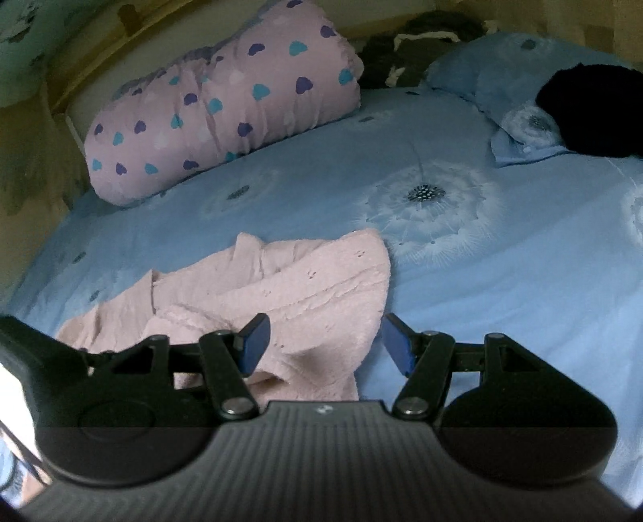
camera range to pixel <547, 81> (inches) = 12.3
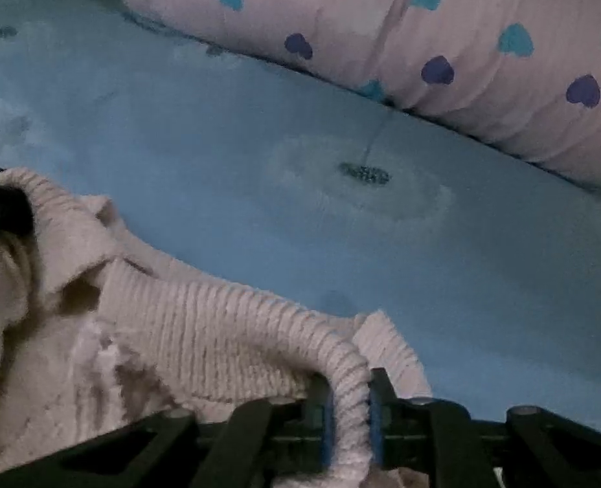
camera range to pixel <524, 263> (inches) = 13.9
